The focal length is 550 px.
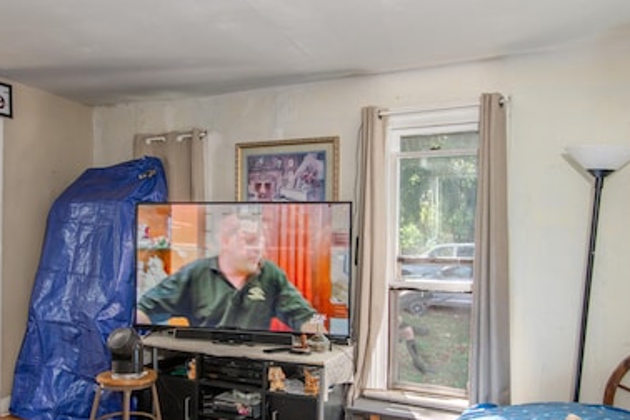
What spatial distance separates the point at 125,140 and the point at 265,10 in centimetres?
220

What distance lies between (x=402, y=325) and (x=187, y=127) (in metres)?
2.19

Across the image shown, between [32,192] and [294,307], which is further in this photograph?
[32,192]

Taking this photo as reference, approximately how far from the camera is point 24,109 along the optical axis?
3965mm

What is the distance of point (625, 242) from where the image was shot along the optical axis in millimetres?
3099

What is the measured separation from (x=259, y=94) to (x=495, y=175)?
1749 mm

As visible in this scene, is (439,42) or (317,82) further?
(317,82)

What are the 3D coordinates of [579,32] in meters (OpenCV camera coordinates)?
(1.36, -0.90, 3.06)

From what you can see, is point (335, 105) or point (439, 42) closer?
point (439, 42)

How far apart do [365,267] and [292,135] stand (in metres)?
1.09

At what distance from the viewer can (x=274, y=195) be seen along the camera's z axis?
3.90 metres

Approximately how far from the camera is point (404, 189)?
145 inches

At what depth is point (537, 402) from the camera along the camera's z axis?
10.3 feet

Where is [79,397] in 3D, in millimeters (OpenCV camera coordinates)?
(-1643, 1303, 3598)

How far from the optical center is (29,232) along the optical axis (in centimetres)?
399

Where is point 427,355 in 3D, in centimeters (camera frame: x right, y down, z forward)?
(73, 96, 356)

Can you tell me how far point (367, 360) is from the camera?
11.5 ft

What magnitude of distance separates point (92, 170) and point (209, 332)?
1695mm

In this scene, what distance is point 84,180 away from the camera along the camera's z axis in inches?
163

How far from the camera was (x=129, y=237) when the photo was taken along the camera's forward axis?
3.74 m

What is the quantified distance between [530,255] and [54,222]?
10.7 feet
